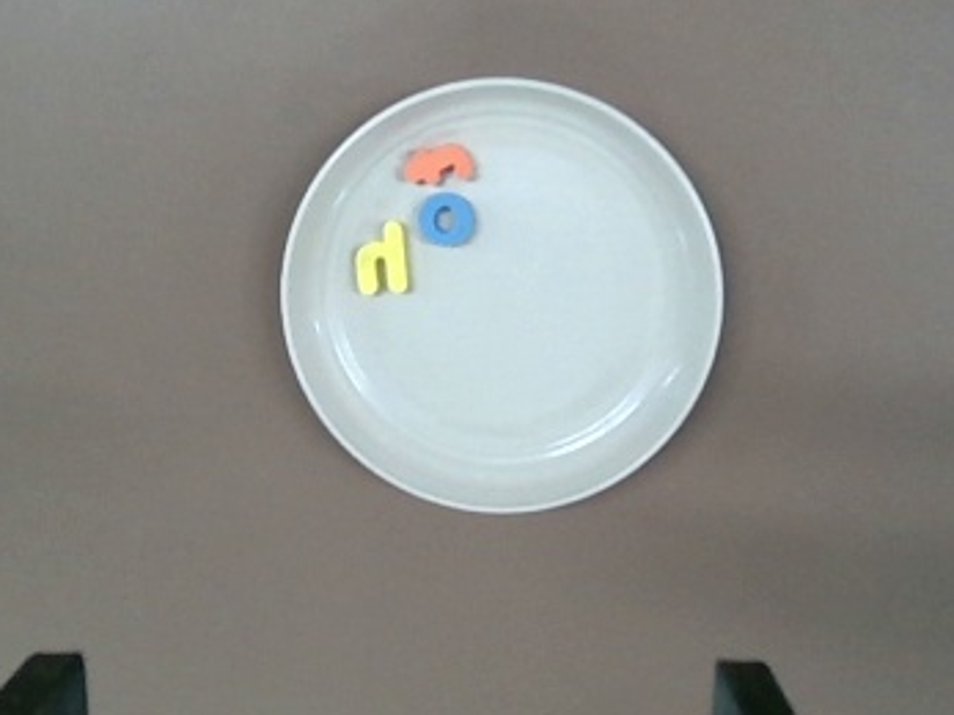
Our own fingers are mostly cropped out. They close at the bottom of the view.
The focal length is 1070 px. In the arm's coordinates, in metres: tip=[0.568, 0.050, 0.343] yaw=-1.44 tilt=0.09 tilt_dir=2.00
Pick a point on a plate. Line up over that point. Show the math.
Plate: at (501, 298)
Going straight down, the gripper lands at: (510, 320)
Offset right in the picture ≈ -0.004 m
Offset up in the picture ≈ 0.011 m
Picture right, in the arm's axes = (cos(yaw), sin(yaw)) = (cos(-1.44), sin(-1.44)) = (0.130, -0.991)
Picture up, in the arm's axes = (-sin(yaw), cos(yaw)) = (0.991, 0.130)
Move = offset right × picture right + offset up × picture up = -0.004 × (0.130, -0.991) + 0.011 × (0.991, 0.130) = (0.010, 0.005) m
Target = tip + move = (0.568, 0.050) + (0.010, 0.005) = (0.578, 0.055) m
Length of the move = √(0.010² + 0.005²) = 0.011 m
Lined up to begin with (within 0.02 m)? 0.011 < 0.02, so yes
